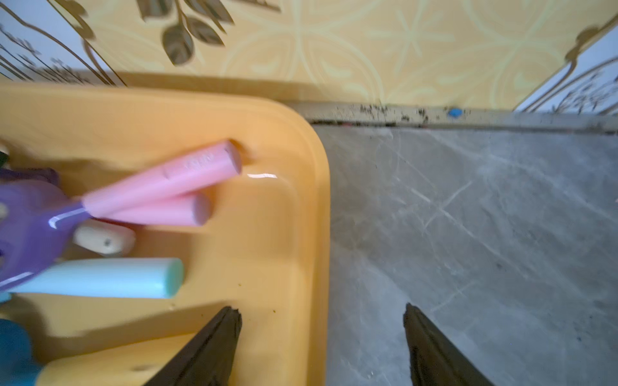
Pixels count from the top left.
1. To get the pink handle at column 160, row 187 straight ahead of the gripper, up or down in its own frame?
Up.
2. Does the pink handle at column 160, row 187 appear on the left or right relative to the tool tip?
Left.
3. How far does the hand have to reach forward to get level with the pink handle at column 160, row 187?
81 mm forward.
